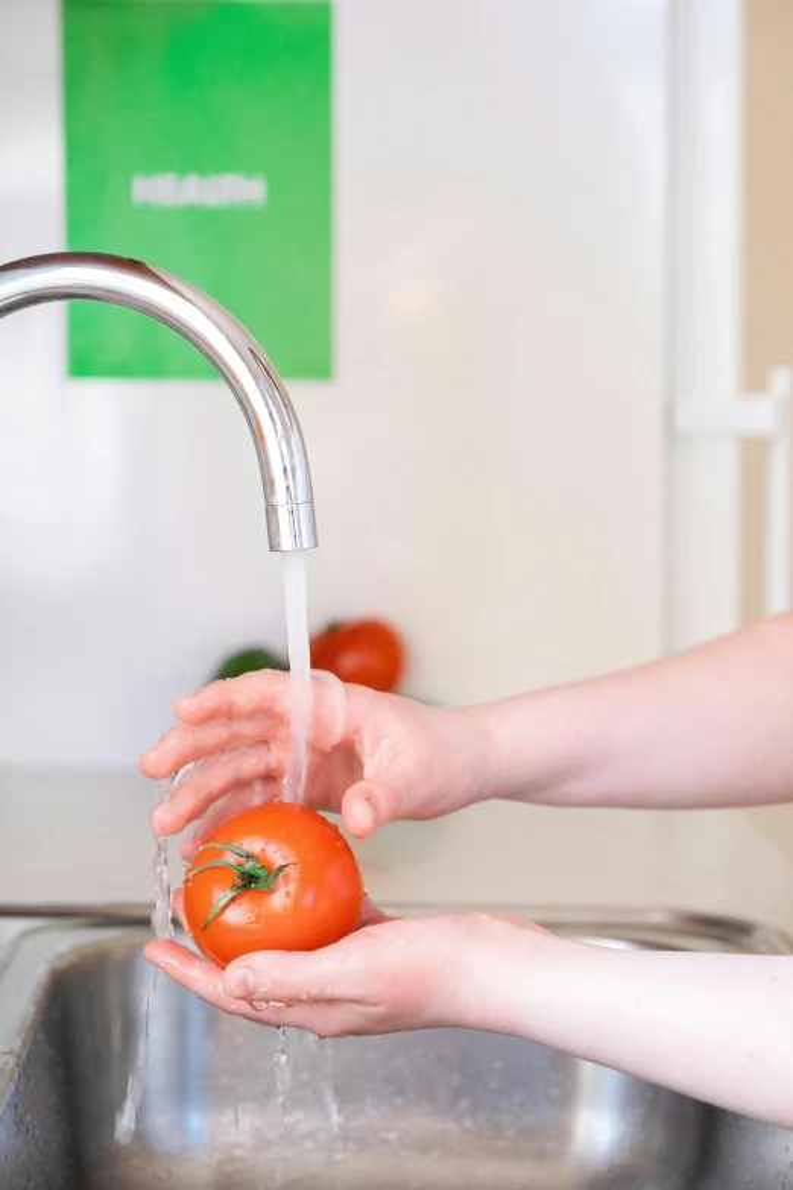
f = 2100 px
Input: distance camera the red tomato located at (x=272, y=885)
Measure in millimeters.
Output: 919
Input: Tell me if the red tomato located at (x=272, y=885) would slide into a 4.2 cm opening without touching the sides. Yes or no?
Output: no
